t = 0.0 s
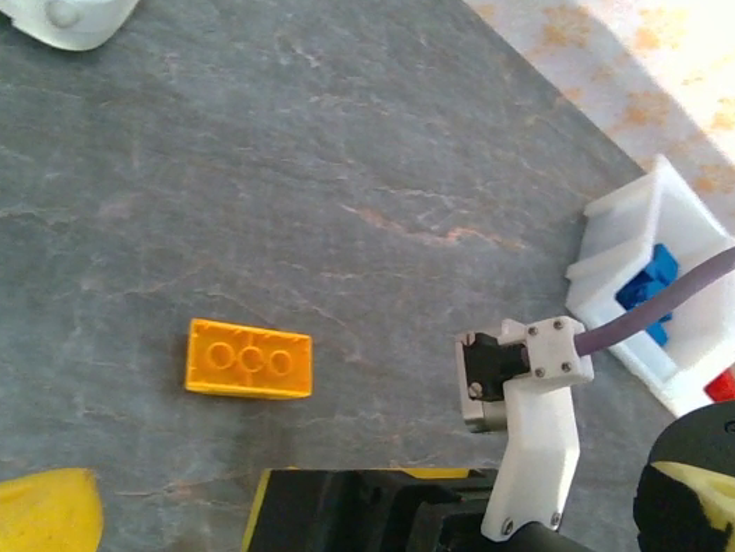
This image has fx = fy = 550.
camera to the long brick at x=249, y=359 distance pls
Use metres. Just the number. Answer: 0.273
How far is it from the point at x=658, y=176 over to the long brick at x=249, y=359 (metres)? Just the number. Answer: 0.399
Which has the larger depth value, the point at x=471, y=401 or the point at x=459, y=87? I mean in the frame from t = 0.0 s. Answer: point at x=459, y=87
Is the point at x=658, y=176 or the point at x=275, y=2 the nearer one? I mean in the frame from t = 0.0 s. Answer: point at x=275, y=2
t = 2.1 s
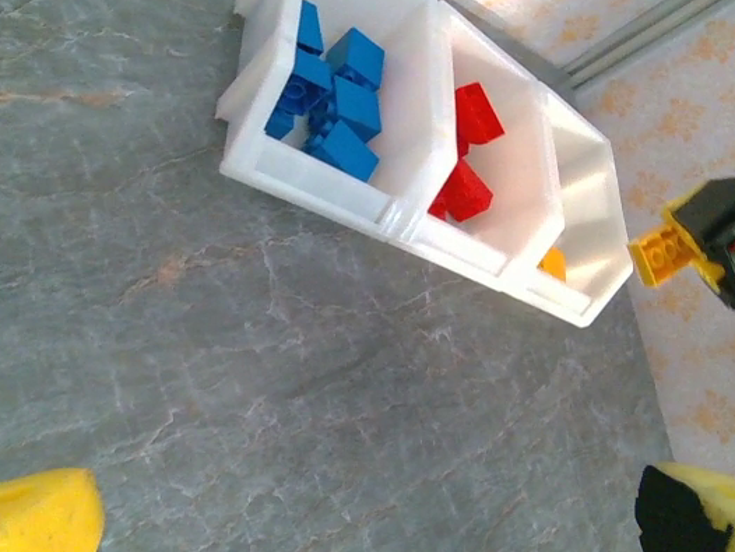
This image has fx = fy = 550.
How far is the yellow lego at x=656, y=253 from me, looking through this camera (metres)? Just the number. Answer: 0.387
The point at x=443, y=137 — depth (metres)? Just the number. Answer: 0.347
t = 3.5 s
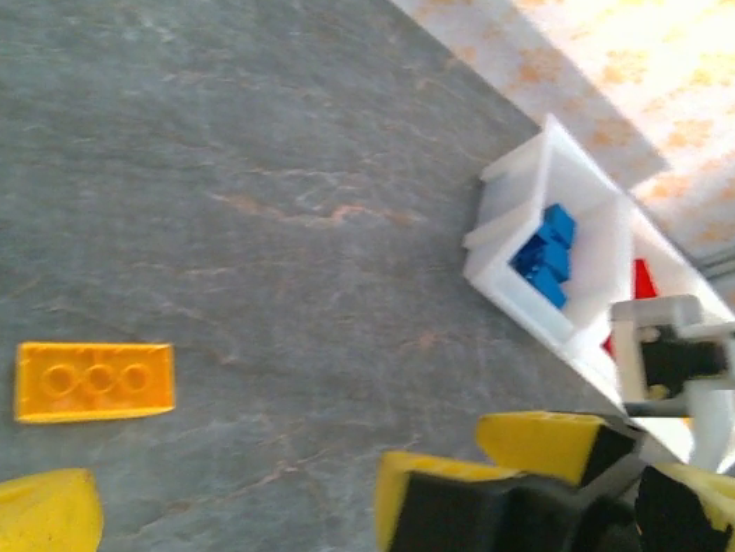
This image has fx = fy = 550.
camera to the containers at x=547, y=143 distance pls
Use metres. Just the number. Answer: 0.473
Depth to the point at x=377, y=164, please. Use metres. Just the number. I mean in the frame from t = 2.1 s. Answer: 0.377
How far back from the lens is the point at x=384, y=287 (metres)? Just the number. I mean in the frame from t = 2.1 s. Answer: 0.387
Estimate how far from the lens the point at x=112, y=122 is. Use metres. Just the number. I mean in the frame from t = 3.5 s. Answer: 0.314
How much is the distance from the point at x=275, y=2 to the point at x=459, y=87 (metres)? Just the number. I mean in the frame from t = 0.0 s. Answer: 0.180
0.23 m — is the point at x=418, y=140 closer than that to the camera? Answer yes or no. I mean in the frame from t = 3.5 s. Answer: No
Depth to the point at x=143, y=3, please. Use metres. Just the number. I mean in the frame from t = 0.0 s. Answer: 0.334
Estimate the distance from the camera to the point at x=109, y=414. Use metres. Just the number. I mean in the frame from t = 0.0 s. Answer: 0.244
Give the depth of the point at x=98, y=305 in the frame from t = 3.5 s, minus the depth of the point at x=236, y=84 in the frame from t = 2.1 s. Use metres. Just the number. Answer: -0.045
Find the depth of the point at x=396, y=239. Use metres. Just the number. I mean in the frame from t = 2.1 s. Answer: 0.360
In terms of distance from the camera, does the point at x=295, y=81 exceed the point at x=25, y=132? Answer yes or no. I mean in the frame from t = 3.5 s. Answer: Yes
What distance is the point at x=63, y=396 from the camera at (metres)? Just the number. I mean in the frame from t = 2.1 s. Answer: 0.235
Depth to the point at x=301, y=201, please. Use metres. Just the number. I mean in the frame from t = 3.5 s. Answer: 0.383
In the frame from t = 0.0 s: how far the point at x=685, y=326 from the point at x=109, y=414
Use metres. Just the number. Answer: 0.469
